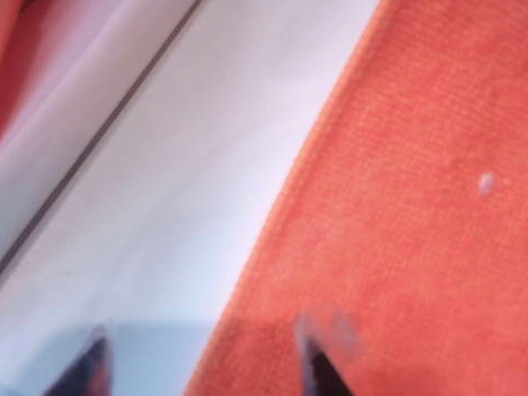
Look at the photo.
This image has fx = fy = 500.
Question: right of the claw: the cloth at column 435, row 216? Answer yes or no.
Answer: Yes

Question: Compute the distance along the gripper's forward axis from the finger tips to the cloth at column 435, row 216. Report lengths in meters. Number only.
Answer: 0.050

